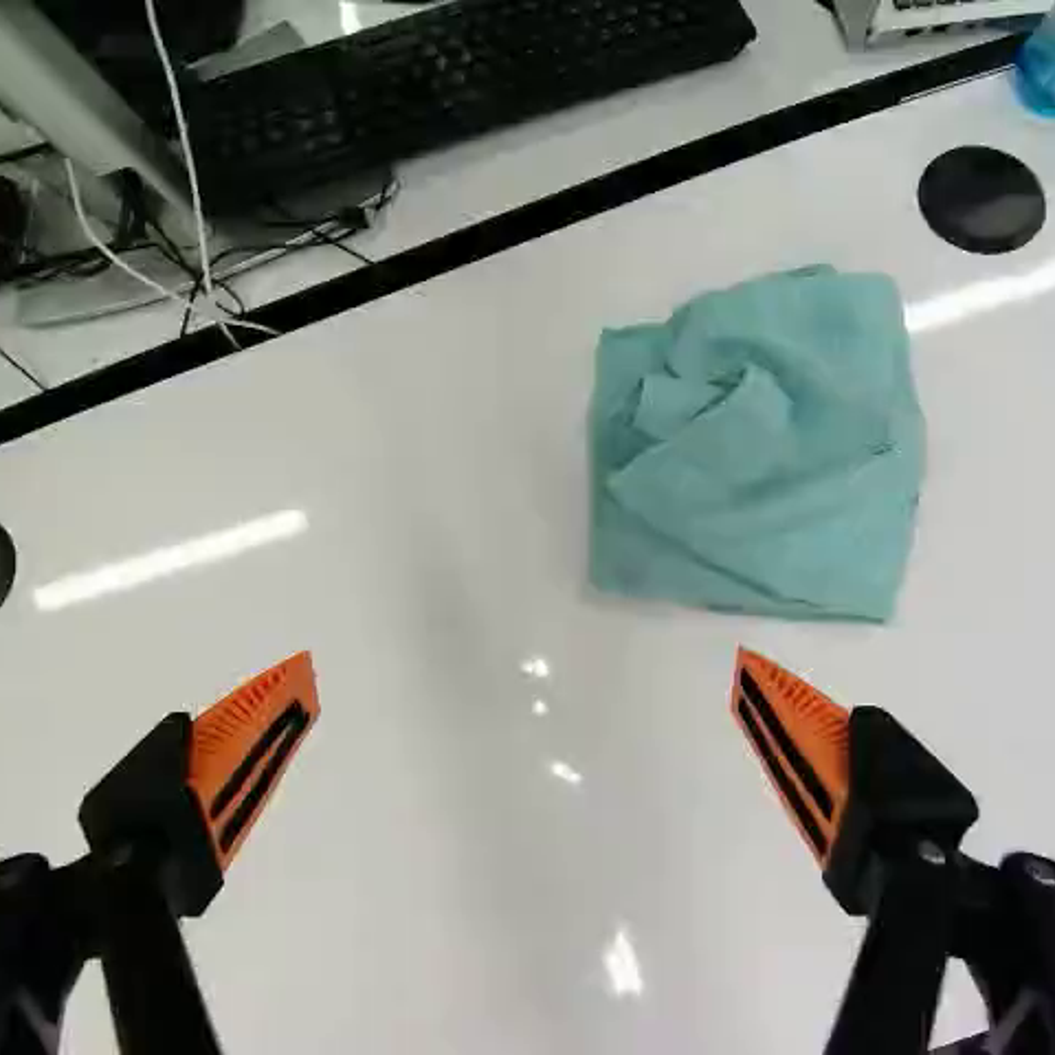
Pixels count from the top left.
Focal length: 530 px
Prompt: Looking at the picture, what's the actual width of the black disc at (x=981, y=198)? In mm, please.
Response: 90

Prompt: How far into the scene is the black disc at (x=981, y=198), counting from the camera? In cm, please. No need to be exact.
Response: 37

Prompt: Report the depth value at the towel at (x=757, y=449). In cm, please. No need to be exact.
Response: 32

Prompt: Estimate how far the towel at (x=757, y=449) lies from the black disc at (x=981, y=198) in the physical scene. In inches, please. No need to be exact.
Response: 11

